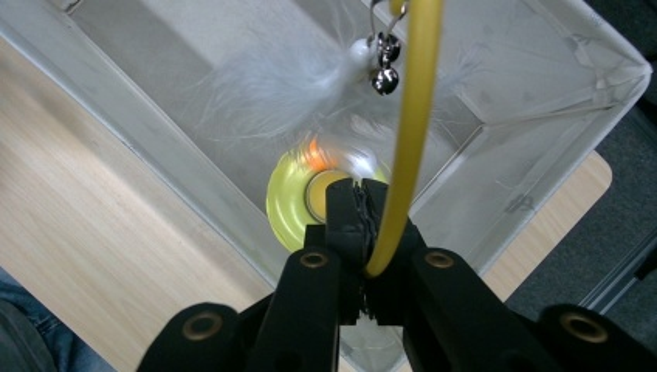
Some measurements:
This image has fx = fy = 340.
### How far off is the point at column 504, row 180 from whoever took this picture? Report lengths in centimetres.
Roughly 27.8 cm.

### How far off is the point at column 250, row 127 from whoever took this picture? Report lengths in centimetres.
Roughly 39.5 cm.

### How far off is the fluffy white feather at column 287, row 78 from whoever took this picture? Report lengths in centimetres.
Roughly 39.5 cm.

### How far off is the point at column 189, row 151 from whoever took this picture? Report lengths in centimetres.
Roughly 38.5 cm.

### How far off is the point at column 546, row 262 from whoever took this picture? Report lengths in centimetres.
Roughly 106.3 cm.

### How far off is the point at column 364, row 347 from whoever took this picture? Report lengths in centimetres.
Roughly 23.0 cm.

